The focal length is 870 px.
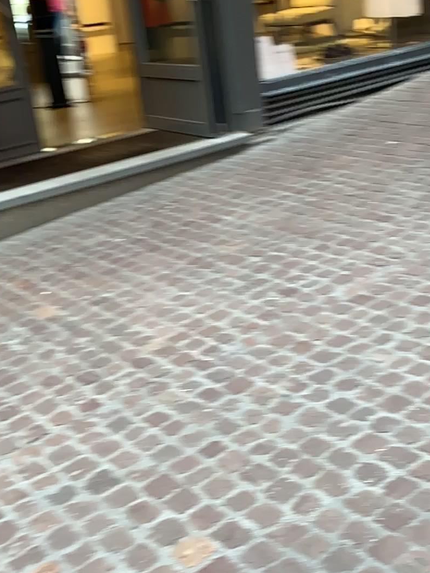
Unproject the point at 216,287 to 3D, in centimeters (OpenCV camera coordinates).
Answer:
(1, 0, 397)

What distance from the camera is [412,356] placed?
303 cm

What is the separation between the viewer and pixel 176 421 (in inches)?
115

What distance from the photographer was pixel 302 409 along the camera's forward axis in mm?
2835

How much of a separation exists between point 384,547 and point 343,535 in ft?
0.39

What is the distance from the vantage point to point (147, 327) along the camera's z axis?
3.69 metres

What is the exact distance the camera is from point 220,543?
7.48 ft

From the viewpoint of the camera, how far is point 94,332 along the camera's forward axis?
375 centimetres

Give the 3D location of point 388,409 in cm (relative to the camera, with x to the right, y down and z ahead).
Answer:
(55, 39, 273)

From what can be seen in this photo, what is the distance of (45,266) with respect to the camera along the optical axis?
464cm

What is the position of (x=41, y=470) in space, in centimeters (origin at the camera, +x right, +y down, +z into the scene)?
(-56, 59, 279)

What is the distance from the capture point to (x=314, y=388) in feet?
9.67

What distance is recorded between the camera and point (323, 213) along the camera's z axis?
15.1ft
